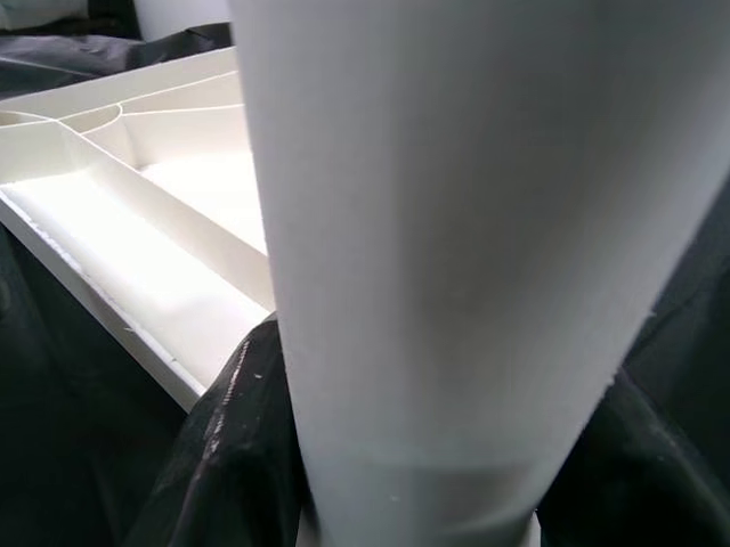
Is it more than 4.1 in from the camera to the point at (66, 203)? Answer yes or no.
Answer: Yes
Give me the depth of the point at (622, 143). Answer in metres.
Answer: Approximately 0.046 m
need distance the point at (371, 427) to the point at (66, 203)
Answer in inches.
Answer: Approximately 8.8 in
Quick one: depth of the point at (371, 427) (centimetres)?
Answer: Approximately 5.4 cm
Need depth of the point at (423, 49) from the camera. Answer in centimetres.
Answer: Approximately 4.2 cm
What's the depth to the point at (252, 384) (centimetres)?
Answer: Approximately 6.3 cm
